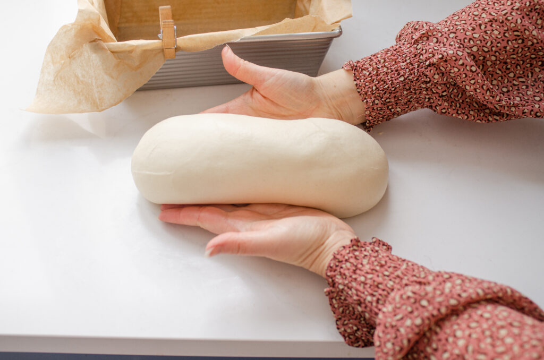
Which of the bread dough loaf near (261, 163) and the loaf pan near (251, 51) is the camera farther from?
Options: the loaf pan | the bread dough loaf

the loaf pan

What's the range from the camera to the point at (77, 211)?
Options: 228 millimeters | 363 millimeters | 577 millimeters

577 millimeters

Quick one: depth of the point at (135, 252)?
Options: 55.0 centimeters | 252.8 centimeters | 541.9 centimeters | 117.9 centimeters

55.0 centimeters

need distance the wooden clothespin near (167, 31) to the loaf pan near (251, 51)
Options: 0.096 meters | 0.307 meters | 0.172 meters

0.096 meters

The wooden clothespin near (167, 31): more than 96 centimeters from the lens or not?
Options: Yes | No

No

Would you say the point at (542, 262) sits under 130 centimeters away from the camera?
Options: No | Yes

Yes

